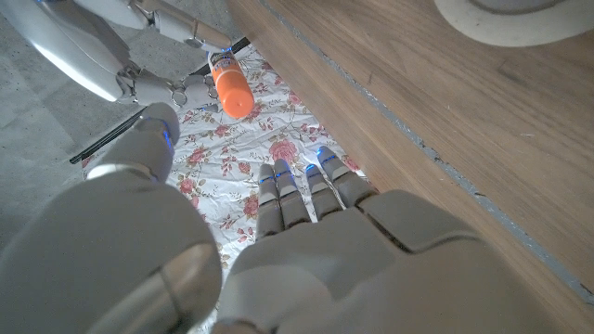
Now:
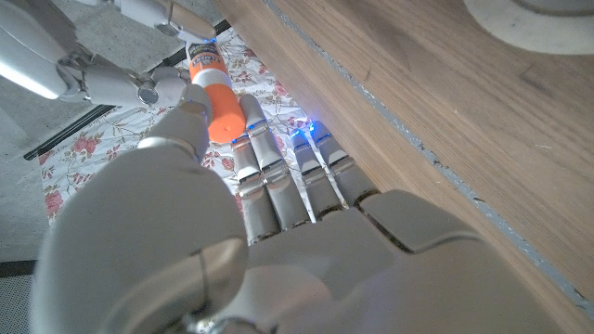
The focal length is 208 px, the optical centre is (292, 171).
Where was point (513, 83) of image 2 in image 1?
[493, 77]
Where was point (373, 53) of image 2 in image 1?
[373, 58]
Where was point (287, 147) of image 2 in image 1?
[299, 152]
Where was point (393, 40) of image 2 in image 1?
[389, 45]
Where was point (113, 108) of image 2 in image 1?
hidden
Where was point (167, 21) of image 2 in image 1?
[193, 37]
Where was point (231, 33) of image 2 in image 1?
[250, 49]
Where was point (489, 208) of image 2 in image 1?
[490, 202]
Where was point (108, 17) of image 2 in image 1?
[146, 38]
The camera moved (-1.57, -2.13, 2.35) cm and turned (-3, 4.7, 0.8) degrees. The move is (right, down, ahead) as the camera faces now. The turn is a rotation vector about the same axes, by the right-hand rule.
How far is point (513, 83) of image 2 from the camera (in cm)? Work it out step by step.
Same point in image 1: (493, 77)
Lens distortion: small, but non-square pixels can throw off triangulation
Estimated depth ≈ 15.2 cm
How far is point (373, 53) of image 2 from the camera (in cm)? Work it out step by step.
Same point in image 1: (373, 58)
Lens distortion: small, but non-square pixels can throw off triangulation
Estimated depth ≈ 25.0 cm
